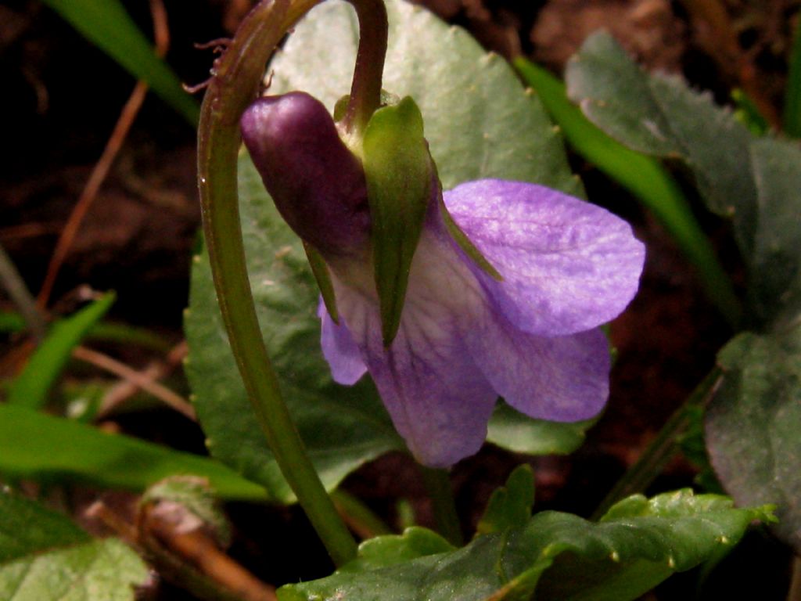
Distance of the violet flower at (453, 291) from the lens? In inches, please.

roughly 2in

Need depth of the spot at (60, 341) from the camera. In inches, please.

roughly 3in

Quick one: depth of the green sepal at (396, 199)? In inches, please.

roughly 2in

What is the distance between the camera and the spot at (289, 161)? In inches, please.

roughly 2in

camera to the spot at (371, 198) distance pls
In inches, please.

roughly 2in

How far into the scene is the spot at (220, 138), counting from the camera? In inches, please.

roughly 2in

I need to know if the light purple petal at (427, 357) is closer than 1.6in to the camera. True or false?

false

